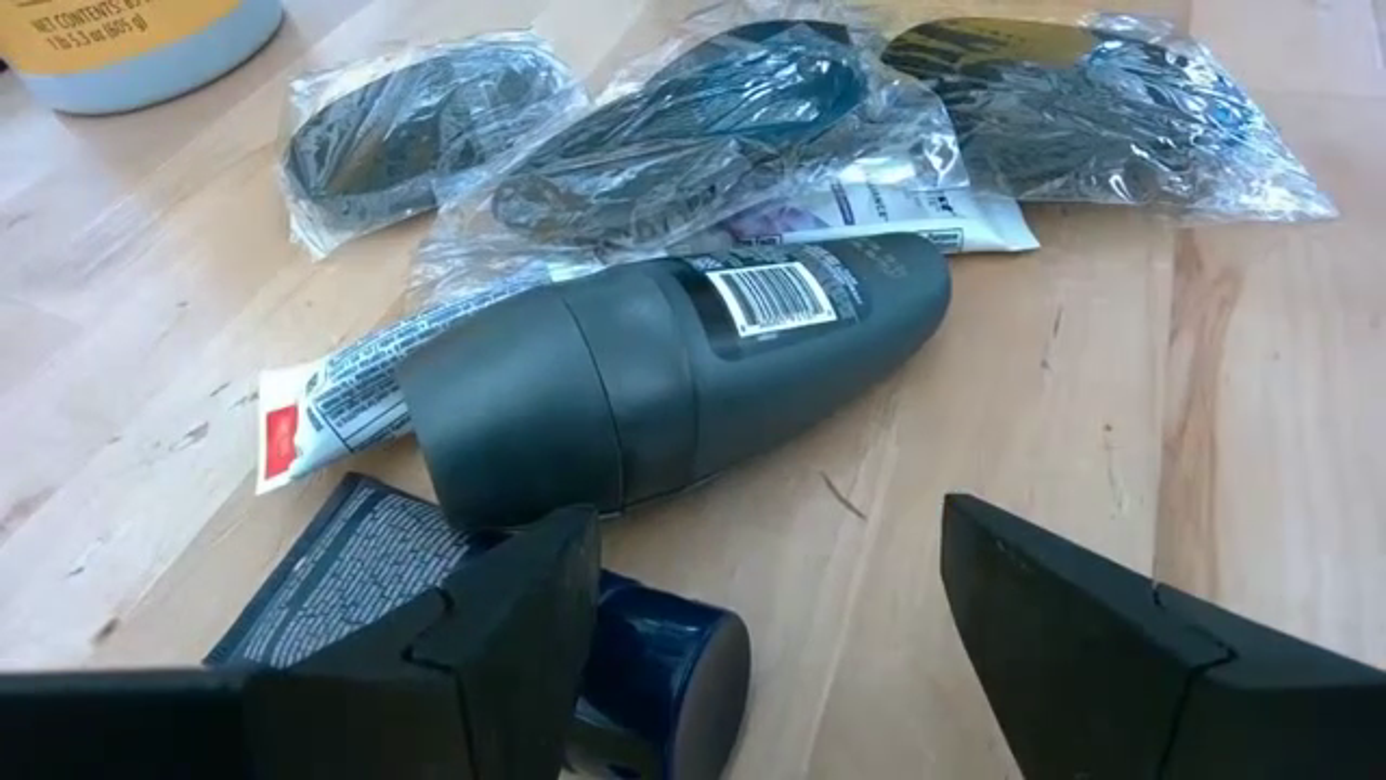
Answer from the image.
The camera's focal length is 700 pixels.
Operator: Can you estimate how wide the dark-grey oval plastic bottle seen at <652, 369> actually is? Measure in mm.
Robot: Approx. 41 mm
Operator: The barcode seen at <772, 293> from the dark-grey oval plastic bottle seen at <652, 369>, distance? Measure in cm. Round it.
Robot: Approx. 3 cm
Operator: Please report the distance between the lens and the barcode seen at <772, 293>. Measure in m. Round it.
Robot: Approx. 0.13 m
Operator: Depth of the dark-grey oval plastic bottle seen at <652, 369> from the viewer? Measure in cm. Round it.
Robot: Approx. 12 cm
